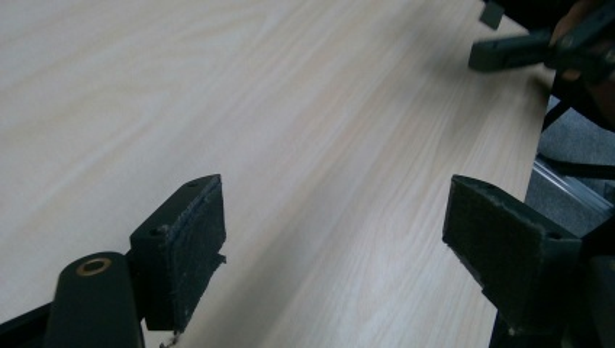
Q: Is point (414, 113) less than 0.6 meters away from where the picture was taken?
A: yes
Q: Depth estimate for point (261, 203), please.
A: 0.175 meters.
